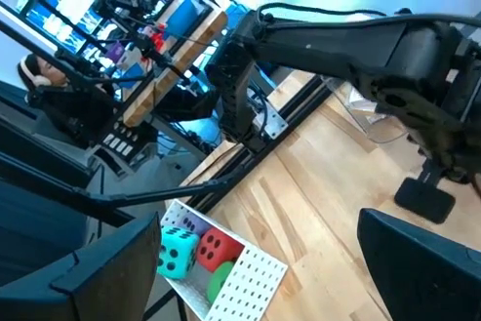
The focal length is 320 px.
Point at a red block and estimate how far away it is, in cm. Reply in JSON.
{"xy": [220, 249], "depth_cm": 59.7}
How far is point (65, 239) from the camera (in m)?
3.206
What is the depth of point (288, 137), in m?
0.767
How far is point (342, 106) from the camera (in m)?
0.693
